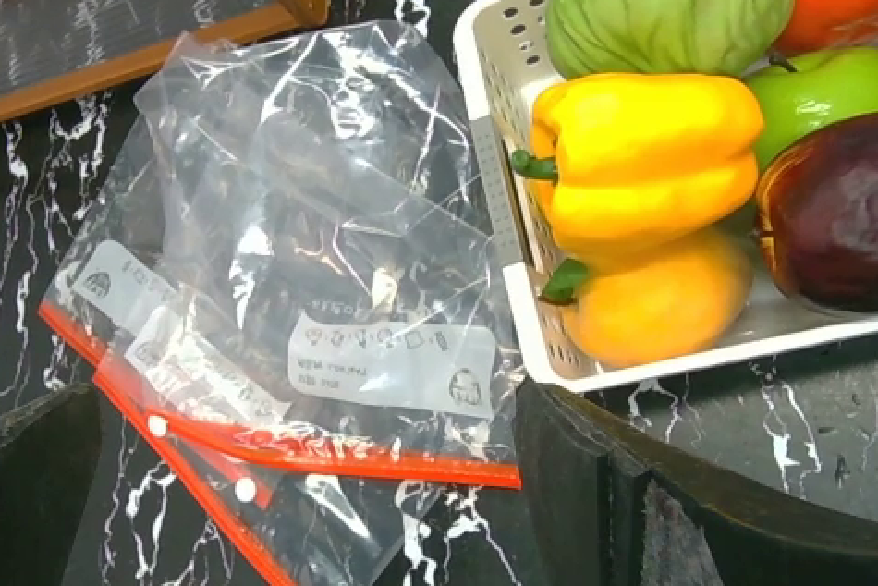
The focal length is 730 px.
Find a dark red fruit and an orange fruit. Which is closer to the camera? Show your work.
Dark red fruit: pixel (862, 206), depth: about 24.2 cm
Orange fruit: pixel (660, 300), depth: about 31.0 cm
Depths: 24.2 < 31.0
Closer: dark red fruit
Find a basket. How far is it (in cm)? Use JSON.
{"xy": [553, 350], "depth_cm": 33.3}
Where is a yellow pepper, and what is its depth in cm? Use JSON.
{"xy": [649, 154], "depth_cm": 26.5}
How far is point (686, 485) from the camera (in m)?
0.09
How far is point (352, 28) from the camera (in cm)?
49.7
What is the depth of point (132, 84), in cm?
60.6
